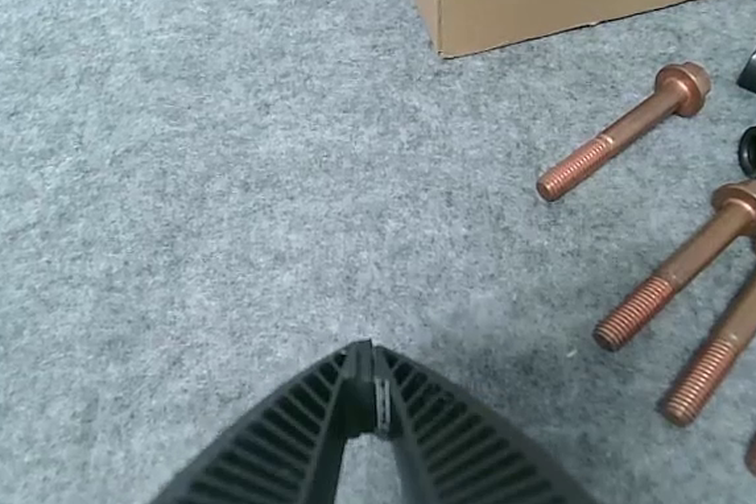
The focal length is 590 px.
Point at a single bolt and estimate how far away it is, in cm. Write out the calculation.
Location: (623, 132)
Opposite edges: (556, 200), (702, 70)
Size in the image = √((702 - 556)² + (200 - 70)²) = 195 px
Actual size ≈ 7.0 cm
Distance from the camera = focal length · actual size / size in the image = 590 · 7.0 / 195 = 21.2 cm
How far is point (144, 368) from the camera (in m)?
0.186
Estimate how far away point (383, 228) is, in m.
0.207
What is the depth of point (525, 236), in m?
0.203
